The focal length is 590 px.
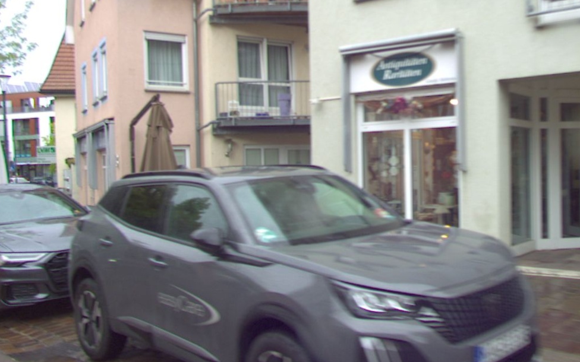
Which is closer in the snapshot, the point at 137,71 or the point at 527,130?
the point at 527,130

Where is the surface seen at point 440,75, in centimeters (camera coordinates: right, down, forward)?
(201, -137, 770)

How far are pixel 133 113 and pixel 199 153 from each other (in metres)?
1.88

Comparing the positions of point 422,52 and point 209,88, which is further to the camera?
point 209,88

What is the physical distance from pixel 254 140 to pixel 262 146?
317 millimetres

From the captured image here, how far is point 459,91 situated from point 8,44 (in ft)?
30.3

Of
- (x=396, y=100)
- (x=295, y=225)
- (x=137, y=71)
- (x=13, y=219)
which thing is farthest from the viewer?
(x=137, y=71)

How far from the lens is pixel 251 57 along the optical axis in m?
16.3

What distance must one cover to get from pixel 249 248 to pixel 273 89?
11.2 metres

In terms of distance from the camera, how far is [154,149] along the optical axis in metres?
13.3

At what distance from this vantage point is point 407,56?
7988 millimetres

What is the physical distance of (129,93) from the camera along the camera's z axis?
15194 mm

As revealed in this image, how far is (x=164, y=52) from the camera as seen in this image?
16.0m

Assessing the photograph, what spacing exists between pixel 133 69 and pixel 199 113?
1892 mm

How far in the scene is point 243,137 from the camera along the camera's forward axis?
51.8 ft

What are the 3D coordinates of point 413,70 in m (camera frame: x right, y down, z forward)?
(1.70, -1.48, 7.95)

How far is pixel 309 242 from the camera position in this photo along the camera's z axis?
5.22 meters

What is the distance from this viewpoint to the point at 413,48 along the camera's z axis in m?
7.94

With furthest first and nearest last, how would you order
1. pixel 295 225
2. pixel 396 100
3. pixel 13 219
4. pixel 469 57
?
1. pixel 13 219
2. pixel 396 100
3. pixel 469 57
4. pixel 295 225

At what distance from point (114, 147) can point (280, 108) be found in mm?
4297

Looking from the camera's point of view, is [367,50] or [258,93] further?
[258,93]

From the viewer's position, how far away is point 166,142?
13.4 meters

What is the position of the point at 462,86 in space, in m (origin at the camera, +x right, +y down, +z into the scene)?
(2.23, -1.19, 7.44)
